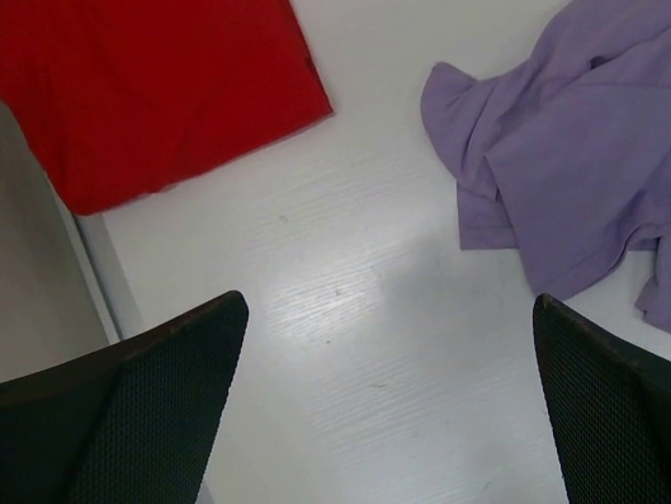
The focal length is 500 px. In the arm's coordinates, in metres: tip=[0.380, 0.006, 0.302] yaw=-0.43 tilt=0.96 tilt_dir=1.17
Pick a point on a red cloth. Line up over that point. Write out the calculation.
Red cloth: at (156, 62)
Where the gripper would land: (417, 288)
Offset right in the image ≈ -0.219 m
Offset up in the image ≈ 0.189 m
Image right, in the arm's axes = (cos(yaw), sin(yaw)) = (cos(-0.43), sin(-0.43)) = (0.909, -0.417)
Image up, in the arm's axes = (-sin(yaw), cos(yaw)) = (0.417, 0.909)
Move = offset right × image right + offset up × image up = -0.219 × (0.909, -0.417) + 0.189 × (0.417, 0.909) = (-0.120, 0.263) m
New position = tip + move = (0.380, 0.006) + (-0.120, 0.263) = (0.260, 0.269) m
Distance to move = √((-0.120)² + 0.263²) = 0.289 m
Lined up before the move (within 0.02 m)? 0.289 ≥ 0.02, so no
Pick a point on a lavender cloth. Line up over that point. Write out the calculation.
Lavender cloth: at (650, 128)
Where the gripper would land: (417, 288)
Offset right in the image ≈ 0.190 m
Offset up in the image ≈ 0.130 m
Image right, in the arm's axes = (cos(yaw), sin(yaw)) = (cos(-0.43), sin(-0.43)) = (0.909, -0.417)
Image up, in the arm's axes = (-sin(yaw), cos(yaw)) = (0.417, 0.909)
Move = offset right × image right + offset up × image up = 0.190 × (0.909, -0.417) + 0.130 × (0.417, 0.909) = (0.227, 0.039) m
New position = tip + move = (0.380, 0.006) + (0.227, 0.039) = (0.607, 0.045) m
Distance to move = √(0.227² + 0.039²) = 0.230 m
Lined up before the move (within 0.02 m)? 0.230 ≥ 0.02, so no
